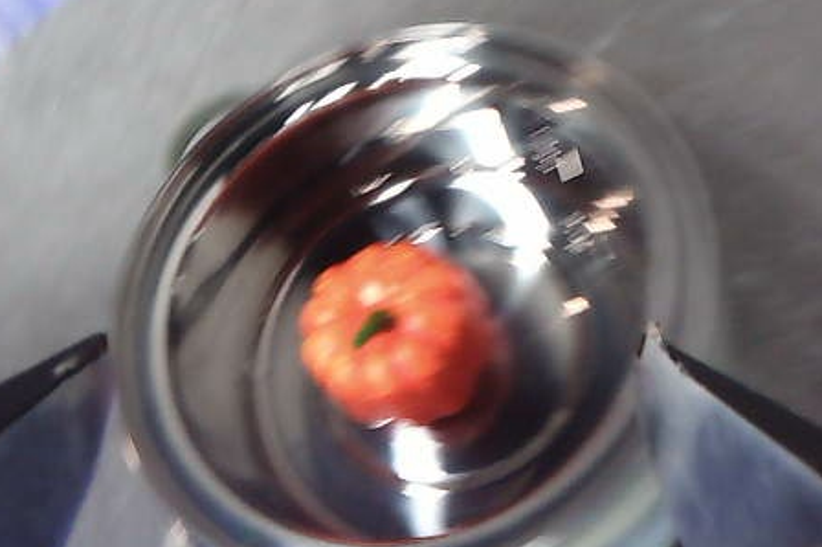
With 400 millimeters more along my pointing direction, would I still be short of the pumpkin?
no
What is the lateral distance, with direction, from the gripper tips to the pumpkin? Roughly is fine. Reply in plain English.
Taken left-right from the claw, the pumpkin is located 8 millimeters to the right.
